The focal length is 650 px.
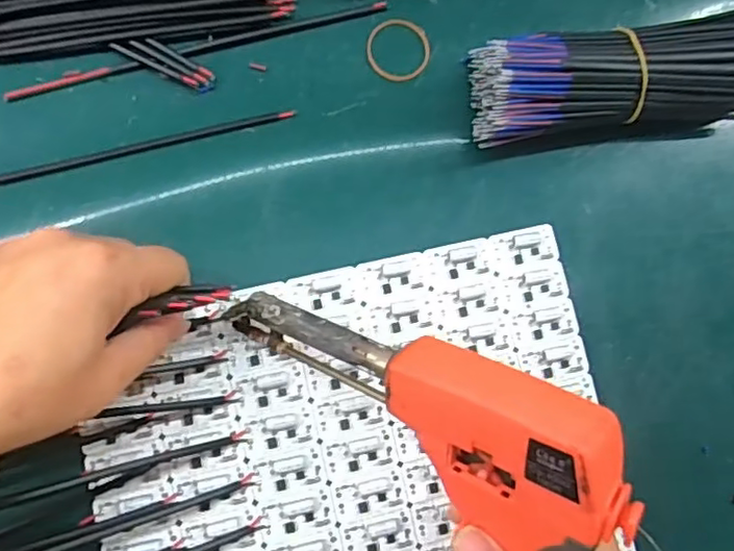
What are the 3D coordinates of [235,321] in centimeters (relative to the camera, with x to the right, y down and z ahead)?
(-6.2, 2.2, 31.5)

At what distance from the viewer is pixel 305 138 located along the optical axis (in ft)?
1.09

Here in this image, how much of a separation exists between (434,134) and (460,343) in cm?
10.8

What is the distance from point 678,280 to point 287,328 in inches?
8.18

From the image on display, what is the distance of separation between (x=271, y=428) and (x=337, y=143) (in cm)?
14.4

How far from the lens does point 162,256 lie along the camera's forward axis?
26.4cm

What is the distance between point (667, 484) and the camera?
13.03 inches

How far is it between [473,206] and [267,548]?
0.633 feet

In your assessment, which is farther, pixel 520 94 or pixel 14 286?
pixel 520 94

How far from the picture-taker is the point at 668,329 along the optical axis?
33.3 cm

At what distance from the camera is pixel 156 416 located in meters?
0.31

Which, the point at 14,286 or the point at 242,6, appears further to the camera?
the point at 242,6

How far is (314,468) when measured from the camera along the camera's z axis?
0.31 meters

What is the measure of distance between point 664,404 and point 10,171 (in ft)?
1.13

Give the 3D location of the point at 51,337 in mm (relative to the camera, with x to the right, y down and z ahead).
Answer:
(-105, 21, 224)

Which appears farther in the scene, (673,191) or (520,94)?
(673,191)

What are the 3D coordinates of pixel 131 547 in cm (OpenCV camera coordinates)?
(-10.6, 12.3, 30.1)

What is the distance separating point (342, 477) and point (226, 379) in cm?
7.2

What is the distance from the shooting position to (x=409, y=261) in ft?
1.08

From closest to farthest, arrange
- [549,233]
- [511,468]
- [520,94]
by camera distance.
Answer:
1. [511,468]
2. [520,94]
3. [549,233]

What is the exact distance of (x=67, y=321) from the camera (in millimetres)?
227

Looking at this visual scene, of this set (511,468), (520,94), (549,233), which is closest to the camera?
(511,468)

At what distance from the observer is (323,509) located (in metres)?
0.31
